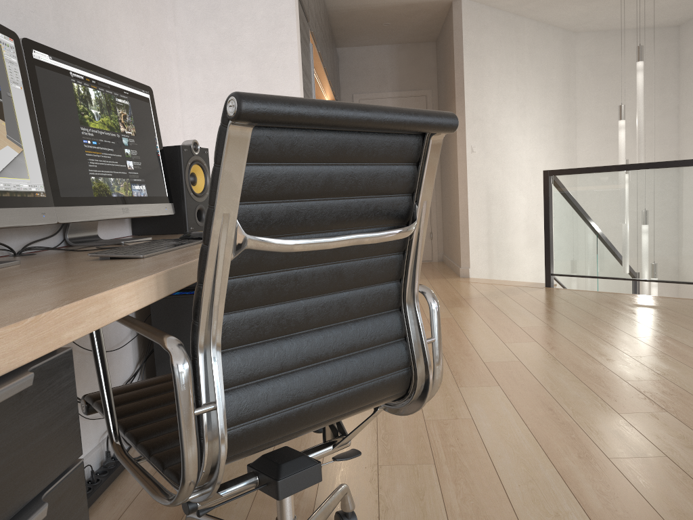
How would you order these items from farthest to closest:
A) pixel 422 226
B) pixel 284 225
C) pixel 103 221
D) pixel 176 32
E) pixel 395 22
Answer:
pixel 395 22 > pixel 176 32 > pixel 103 221 > pixel 422 226 > pixel 284 225

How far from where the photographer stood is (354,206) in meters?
1.02

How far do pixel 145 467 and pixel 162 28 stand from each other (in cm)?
194

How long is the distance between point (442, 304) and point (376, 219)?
3.66 meters

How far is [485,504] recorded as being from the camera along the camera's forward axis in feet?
5.38

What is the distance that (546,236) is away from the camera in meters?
5.14

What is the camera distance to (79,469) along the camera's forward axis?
0.66m

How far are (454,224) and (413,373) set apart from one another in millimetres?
5367

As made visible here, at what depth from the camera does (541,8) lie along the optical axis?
6.20m

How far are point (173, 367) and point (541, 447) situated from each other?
1.52 meters

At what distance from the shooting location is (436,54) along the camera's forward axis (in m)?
7.34

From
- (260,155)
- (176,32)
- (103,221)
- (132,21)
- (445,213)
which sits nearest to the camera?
(260,155)

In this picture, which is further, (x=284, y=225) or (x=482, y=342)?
(x=482, y=342)

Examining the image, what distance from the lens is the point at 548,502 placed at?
1.63 meters

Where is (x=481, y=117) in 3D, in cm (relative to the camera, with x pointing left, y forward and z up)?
(-136, 603, 143)

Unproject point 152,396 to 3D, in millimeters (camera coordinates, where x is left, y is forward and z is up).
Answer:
(395, 1224, -278)

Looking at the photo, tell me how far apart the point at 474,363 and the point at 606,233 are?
2.39m

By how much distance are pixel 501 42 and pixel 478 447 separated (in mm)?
5218

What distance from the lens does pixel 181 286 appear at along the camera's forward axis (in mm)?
1029

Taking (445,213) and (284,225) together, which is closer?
(284,225)

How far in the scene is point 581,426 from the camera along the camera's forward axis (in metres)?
2.14

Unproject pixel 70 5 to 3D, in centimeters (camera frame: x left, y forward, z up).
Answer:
(88, 191, 81)

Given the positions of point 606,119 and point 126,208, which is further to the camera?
point 606,119
